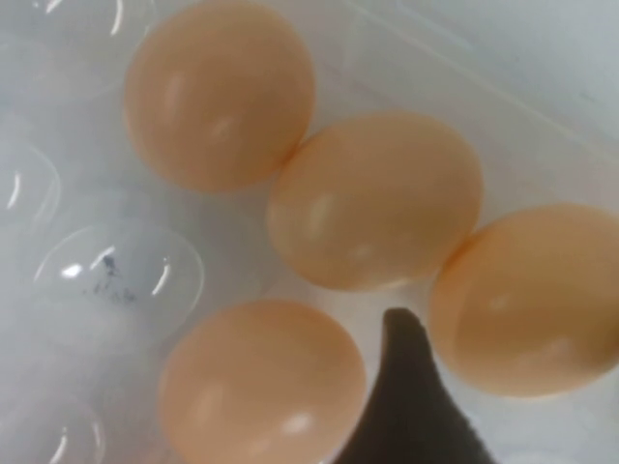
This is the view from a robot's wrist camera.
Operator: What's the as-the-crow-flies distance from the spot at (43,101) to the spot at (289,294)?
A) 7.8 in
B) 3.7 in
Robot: B)
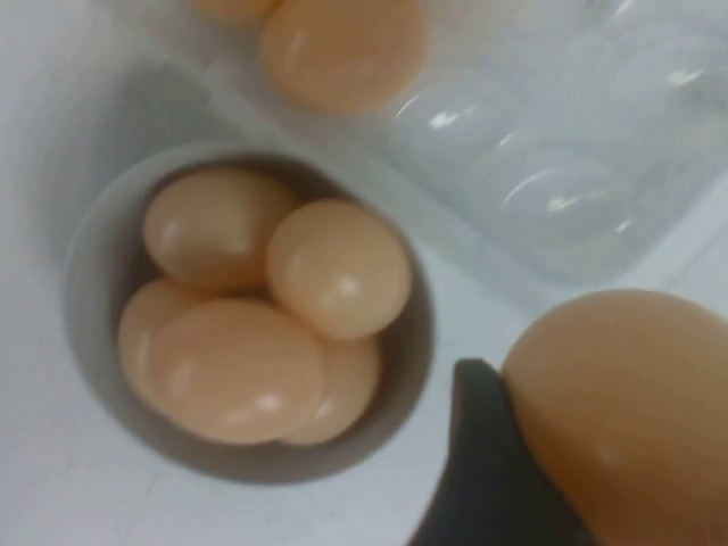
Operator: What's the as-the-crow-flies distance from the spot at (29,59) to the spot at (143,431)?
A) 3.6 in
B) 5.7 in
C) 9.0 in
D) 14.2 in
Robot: B)
